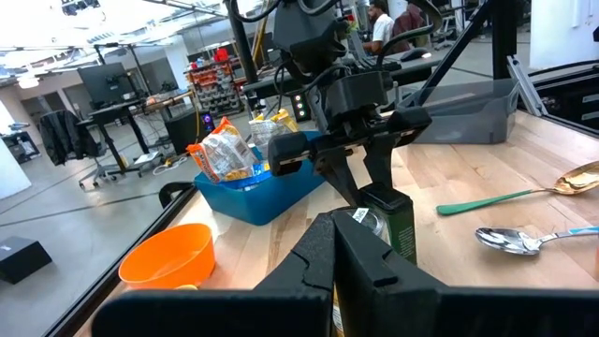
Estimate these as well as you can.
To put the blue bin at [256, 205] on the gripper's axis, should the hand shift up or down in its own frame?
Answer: down
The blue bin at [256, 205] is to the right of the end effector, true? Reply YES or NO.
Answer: NO
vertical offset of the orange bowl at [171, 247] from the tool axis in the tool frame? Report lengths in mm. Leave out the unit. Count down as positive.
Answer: 198
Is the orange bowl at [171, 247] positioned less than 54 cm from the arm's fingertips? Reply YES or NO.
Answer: YES
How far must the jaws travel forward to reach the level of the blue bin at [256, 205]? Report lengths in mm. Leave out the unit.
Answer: 323
